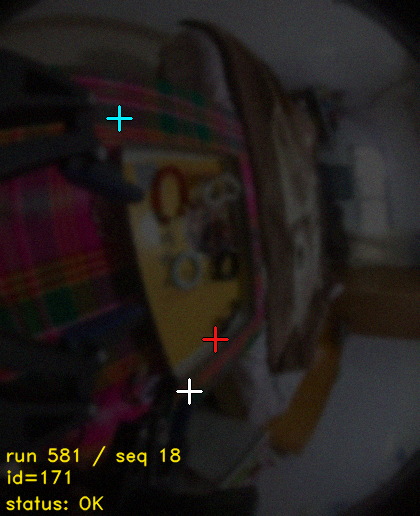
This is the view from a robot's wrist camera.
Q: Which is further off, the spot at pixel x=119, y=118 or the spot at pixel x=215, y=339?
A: The more distant is the spot at pixel x=215, y=339.
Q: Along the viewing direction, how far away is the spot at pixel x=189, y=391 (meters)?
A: The spot at pixel x=189, y=391 sits about 0.311 m away.
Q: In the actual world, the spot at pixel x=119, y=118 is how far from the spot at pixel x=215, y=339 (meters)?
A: It's about 0.387 m.
